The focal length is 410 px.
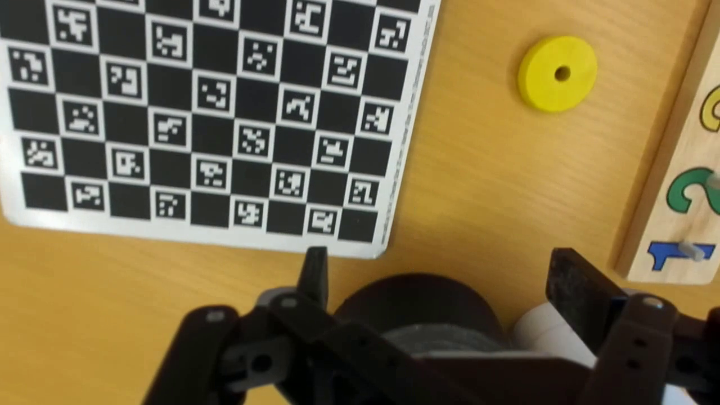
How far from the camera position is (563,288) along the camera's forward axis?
0.484 ft

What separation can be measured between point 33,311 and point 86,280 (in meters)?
0.044

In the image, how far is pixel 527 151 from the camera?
226 millimetres

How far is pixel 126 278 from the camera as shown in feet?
0.820

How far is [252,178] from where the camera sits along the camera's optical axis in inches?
8.45

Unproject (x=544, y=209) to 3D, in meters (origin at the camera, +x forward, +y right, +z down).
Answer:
(0.240, 0.106, 0.002)

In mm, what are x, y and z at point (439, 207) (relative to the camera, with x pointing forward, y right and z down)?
(238, 45, 1)

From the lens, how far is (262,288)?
256mm

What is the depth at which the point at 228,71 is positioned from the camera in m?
0.193

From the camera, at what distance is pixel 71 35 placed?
18.1cm

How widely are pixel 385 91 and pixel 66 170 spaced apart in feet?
0.533

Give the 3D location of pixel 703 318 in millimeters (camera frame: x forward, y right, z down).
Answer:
(276, 228, 76)

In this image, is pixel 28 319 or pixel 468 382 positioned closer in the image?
pixel 468 382

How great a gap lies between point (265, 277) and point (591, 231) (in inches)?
7.82

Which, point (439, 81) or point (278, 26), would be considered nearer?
point (278, 26)

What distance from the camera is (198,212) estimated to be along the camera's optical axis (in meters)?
0.219

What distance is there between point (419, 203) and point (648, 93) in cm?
13.1

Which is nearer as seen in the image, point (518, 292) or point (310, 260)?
point (310, 260)

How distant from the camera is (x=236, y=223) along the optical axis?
0.224 meters

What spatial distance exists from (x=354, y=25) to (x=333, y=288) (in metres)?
0.151

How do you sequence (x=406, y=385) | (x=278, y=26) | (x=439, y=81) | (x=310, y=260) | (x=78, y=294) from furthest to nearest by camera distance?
(x=78, y=294) → (x=439, y=81) → (x=278, y=26) → (x=310, y=260) → (x=406, y=385)

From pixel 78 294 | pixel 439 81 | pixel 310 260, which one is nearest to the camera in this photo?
pixel 310 260

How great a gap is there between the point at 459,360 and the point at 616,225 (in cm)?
20.0
